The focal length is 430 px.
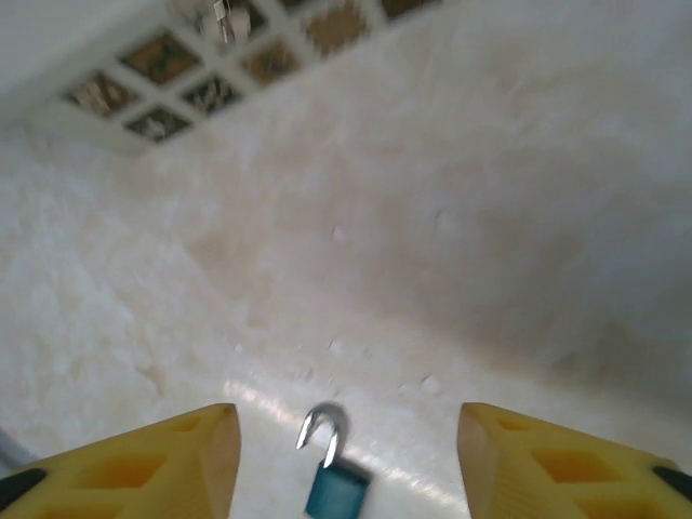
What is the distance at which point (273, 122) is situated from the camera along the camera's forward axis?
0.756ft

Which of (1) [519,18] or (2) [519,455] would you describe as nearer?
(2) [519,455]

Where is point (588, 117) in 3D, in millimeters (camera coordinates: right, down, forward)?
(101, -61, 176)

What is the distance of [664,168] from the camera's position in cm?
16.5

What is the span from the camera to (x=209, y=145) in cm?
24.5

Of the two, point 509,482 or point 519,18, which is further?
point 519,18

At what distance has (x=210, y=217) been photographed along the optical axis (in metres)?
0.24

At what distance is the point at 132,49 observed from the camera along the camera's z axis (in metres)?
0.18

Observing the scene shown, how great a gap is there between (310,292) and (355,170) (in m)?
0.06

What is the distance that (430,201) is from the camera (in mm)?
196

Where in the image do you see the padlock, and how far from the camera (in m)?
[335,492], 0.189 m

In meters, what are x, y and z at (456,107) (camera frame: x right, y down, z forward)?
(0.051, -0.072, 0.196)

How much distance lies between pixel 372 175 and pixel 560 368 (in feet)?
0.39

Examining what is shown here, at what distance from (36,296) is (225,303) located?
0.506ft

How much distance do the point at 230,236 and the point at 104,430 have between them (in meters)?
0.14

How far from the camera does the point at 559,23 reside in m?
0.18

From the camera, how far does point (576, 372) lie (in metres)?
0.17

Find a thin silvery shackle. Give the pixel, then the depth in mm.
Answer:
[322,424], 204 mm

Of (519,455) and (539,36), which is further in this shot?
(539,36)
